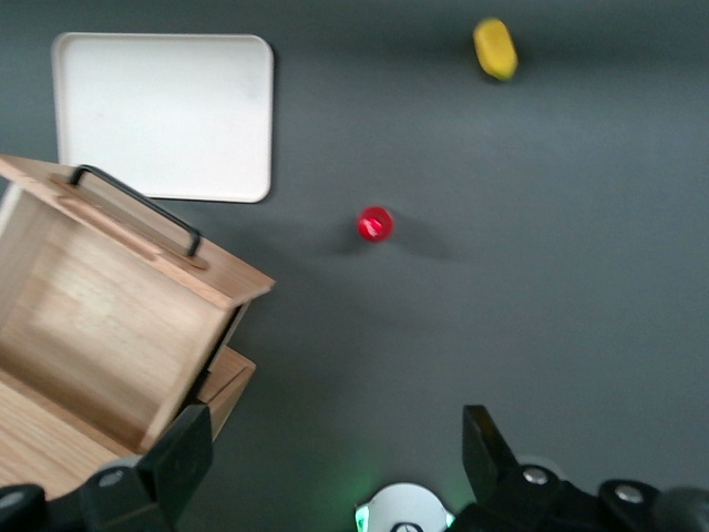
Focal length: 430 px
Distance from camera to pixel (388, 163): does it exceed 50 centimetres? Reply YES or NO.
YES

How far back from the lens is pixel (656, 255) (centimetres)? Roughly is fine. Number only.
68

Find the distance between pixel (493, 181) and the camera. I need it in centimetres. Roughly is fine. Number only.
69

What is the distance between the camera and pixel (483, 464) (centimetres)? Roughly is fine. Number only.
11

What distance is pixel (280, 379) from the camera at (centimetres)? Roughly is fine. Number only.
77

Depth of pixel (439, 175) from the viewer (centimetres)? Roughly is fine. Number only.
69

